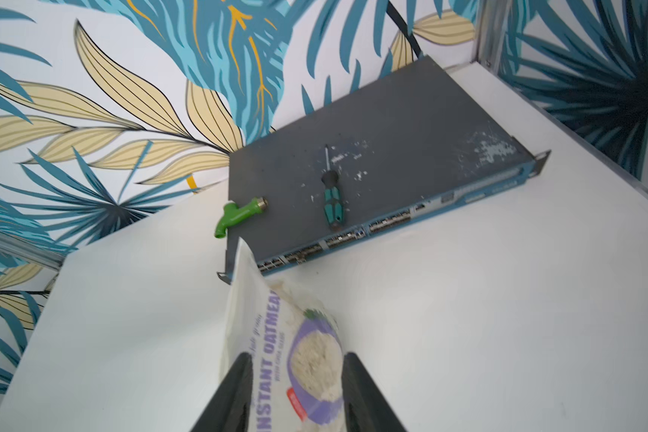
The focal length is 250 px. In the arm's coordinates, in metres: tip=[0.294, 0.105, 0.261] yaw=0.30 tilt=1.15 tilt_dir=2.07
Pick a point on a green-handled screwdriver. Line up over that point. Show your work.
Green-handled screwdriver: at (330, 177)
Going straight down, the gripper lands at: (387, 405)
Offset right in the picture ≈ -0.020 m
Offset up in the picture ≈ 0.269 m
Picture right, in the arm's axes = (cos(yaw), sin(yaw)) = (cos(0.30), sin(0.30)) = (0.955, 0.296)
Picture up, in the arm's axes = (-sin(yaw), cos(yaw)) = (-0.296, 0.955)
Move = offset right × picture right + offset up × picture up = -0.020 × (0.955, 0.296) + 0.269 × (-0.296, 0.955) = (-0.099, 0.251) m
Goal = tip + move = (0.294, 0.105) + (-0.099, 0.251) = (0.195, 0.356) m
Length of the move = √((-0.099)² + 0.251²) = 0.270 m
Lined up to begin with (within 0.02 m)? 0.270 ≥ 0.02, so no
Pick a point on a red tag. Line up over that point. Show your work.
Red tag: at (300, 411)
Going straight down, the gripper lands at: (387, 405)
Offset right in the picture ≈ -0.052 m
Offset up in the picture ≈ -0.008 m
Picture right, in the arm's axes = (cos(yaw), sin(yaw)) = (cos(0.30), sin(0.30)) = (0.955, 0.296)
Picture up, in the arm's axes = (-sin(yaw), cos(yaw)) = (-0.296, 0.955)
Move = offset right × picture right + offset up × picture up = -0.052 × (0.955, 0.296) + (-0.008) × (-0.296, 0.955) = (-0.047, -0.023) m
Goal = tip + move = (0.294, 0.105) + (-0.047, -0.023) = (0.247, 0.082) m
Length of the move = √((-0.047)² + (-0.023)²) = 0.052 m
Lined up to begin with (within 0.02 m)? 0.052 ≥ 0.02, so no
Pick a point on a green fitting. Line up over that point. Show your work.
Green fitting: at (238, 214)
Going straight down, the gripper lands at: (387, 405)
Offset right in the picture ≈ -0.188 m
Offset up in the picture ≈ 0.255 m
Picture right, in the arm's axes = (cos(yaw), sin(yaw)) = (cos(0.30), sin(0.30)) = (0.955, 0.296)
Picture up, in the arm's axes = (-sin(yaw), cos(yaw)) = (-0.296, 0.955)
Move = offset right × picture right + offset up × picture up = -0.188 × (0.955, 0.296) + 0.255 × (-0.296, 0.955) = (-0.255, 0.188) m
Goal = tip + move = (0.294, 0.105) + (-0.255, 0.188) = (0.039, 0.293) m
Length of the move = √((-0.255)² + 0.188²) = 0.317 m
Lined up to begin with (within 0.02 m)? 0.317 ≥ 0.02, so no
